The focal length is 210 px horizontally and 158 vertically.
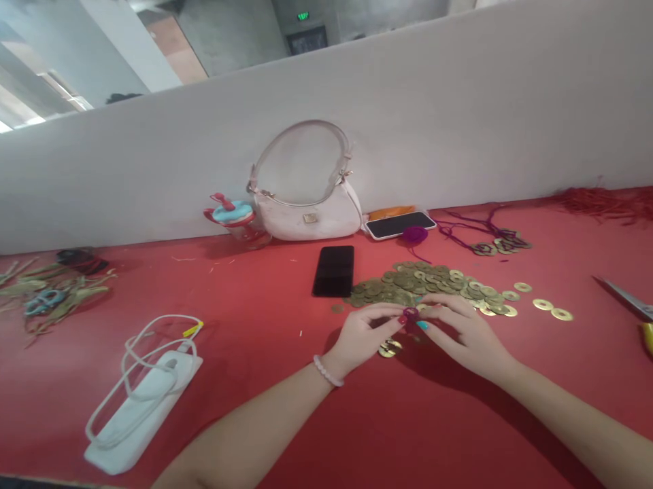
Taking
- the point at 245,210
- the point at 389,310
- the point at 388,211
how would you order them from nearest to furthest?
the point at 389,310, the point at 245,210, the point at 388,211

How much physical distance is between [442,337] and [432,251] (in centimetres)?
24.8

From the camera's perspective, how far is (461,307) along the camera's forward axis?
0.265m

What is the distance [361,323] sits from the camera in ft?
0.932

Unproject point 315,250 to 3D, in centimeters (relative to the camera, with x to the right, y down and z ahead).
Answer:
(-2.6, 1.8, 51.2)

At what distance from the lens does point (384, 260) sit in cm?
44.8

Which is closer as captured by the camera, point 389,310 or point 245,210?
point 389,310

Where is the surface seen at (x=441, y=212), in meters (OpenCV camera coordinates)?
(0.289, -0.108, 0.539)

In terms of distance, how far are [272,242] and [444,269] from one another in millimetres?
412

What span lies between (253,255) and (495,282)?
20.30 inches

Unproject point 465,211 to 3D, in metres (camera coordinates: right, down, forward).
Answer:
(0.342, -0.110, 0.527)

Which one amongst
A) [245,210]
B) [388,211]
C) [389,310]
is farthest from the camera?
[388,211]

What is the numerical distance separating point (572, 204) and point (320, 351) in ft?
2.179

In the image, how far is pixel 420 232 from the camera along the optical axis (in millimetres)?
446

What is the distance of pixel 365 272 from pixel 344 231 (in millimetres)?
144

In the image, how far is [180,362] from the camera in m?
0.335

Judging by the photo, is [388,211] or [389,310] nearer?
[389,310]

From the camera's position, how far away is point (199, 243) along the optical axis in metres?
0.660

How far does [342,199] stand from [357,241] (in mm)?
139

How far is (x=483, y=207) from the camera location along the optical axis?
0.524 metres

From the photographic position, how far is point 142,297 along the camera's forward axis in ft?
1.675

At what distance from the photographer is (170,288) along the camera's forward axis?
51.3 cm
